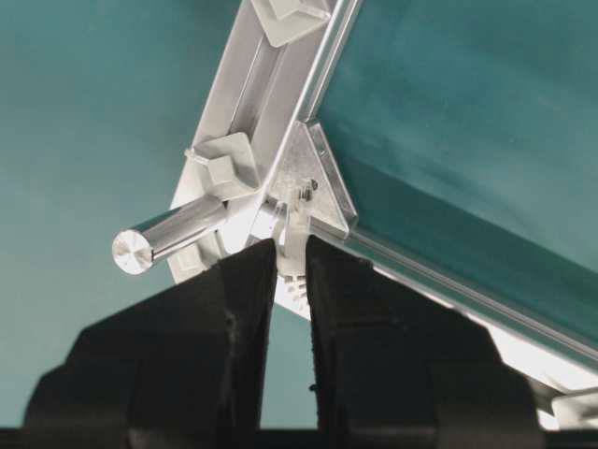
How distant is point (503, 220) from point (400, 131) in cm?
4.6

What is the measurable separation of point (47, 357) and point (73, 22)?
0.491ft

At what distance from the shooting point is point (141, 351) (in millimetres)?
78

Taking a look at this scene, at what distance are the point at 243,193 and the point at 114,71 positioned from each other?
87 millimetres

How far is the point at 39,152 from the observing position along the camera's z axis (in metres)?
0.259

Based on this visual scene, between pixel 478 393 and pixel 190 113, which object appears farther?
pixel 190 113

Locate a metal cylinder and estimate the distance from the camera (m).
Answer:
(169, 235), 0.164 m

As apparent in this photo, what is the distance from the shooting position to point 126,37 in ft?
0.774

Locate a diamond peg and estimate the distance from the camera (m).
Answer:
(229,168), 0.193 m

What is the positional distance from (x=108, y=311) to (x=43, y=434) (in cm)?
20.8

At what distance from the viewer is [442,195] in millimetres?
211

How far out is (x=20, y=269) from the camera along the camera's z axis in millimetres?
276

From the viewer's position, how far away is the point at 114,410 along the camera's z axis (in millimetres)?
68

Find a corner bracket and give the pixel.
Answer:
(318, 179)

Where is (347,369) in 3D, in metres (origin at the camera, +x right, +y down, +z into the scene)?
(0.007, 0.017, 0.076)

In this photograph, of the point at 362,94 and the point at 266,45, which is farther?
the point at 362,94

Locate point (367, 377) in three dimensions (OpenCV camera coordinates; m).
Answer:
(0.009, 0.018, 0.075)

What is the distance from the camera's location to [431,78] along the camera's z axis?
0.204 metres

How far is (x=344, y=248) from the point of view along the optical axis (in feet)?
0.645

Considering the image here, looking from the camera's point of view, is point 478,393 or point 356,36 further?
point 356,36
